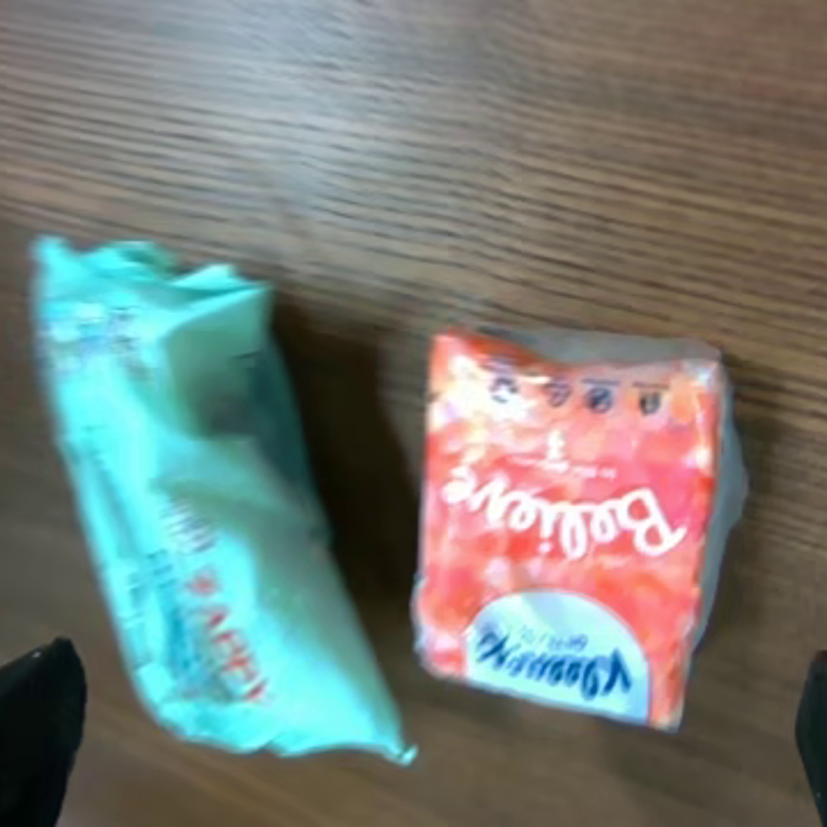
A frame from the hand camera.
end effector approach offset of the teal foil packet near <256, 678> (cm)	4
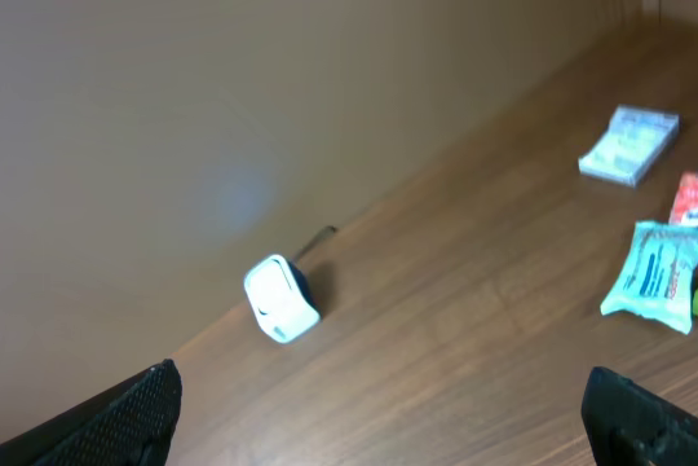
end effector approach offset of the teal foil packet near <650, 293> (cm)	30
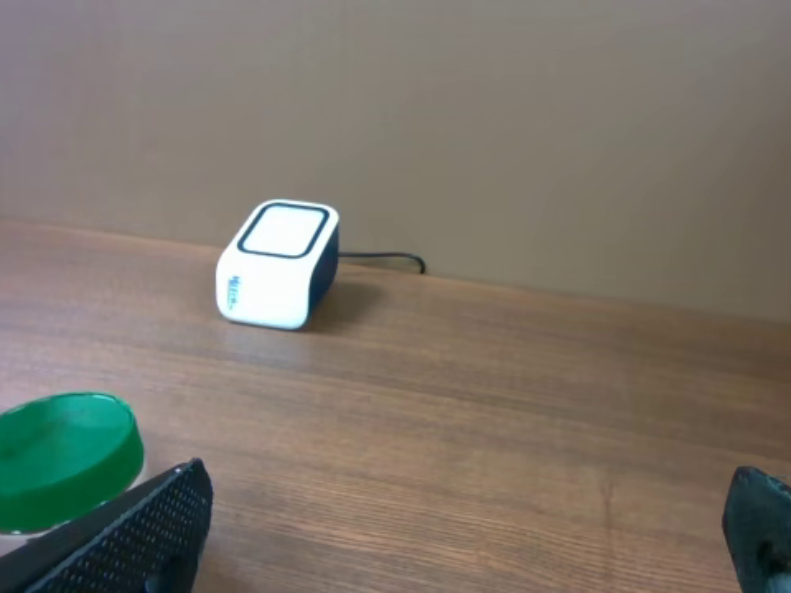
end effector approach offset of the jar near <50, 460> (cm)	10
